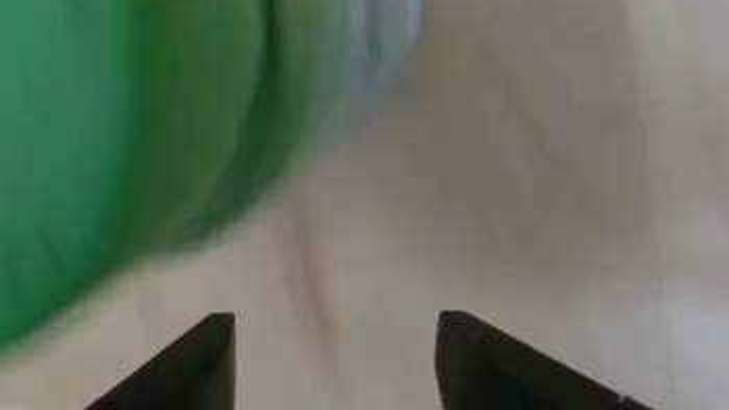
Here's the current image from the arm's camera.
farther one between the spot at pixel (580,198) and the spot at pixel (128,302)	the spot at pixel (128,302)
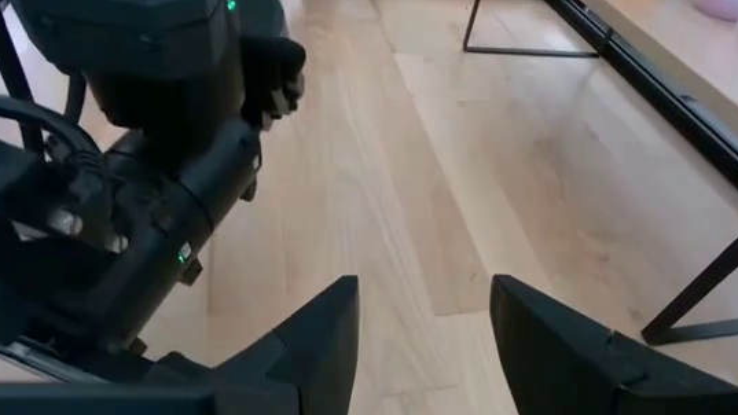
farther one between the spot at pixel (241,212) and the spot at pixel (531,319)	the spot at pixel (241,212)
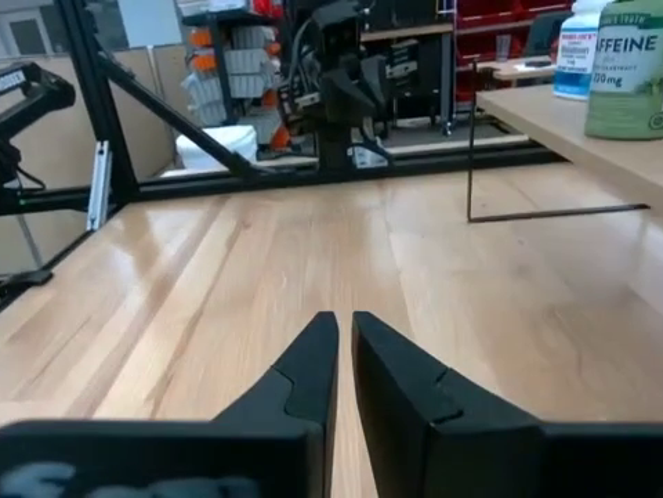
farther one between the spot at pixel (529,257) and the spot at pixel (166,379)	the spot at pixel (529,257)
